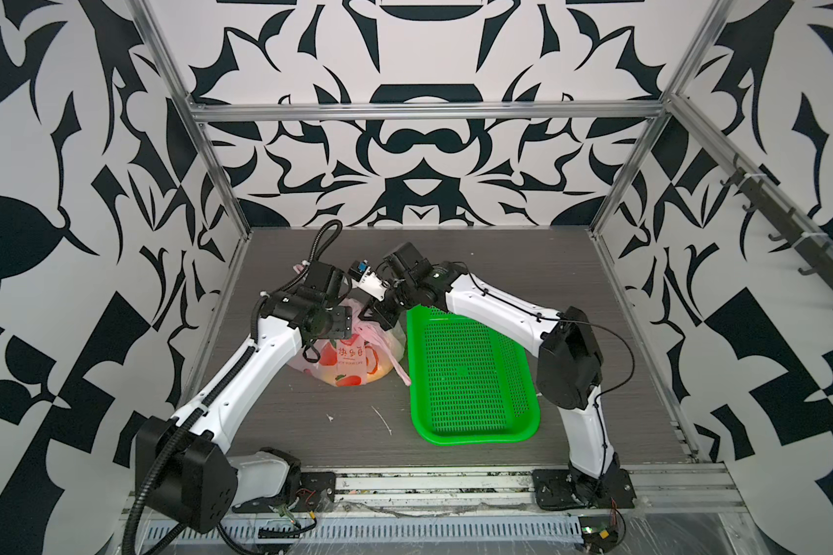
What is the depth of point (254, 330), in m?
0.514
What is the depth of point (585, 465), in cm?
64.0
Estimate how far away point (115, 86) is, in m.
0.733
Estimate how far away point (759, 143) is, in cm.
71.6
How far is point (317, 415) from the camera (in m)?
0.858
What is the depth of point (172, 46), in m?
0.858
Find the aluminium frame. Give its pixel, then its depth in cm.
(692, 487), 77.8 cm
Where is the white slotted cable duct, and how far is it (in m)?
(520, 528), 0.718 m
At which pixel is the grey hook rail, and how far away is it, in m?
(823, 257), 0.560 m
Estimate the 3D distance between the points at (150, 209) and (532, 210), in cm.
107.2
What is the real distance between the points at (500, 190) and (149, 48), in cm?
97.0
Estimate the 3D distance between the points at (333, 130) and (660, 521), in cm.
115.1
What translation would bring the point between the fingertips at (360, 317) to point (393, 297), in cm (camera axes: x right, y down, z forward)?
7.8, -5.4, -9.2
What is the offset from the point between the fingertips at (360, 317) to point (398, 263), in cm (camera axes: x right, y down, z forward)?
8.8, -12.2, -13.6
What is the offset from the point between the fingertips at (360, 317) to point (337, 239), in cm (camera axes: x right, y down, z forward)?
-2.9, -16.8, -12.4
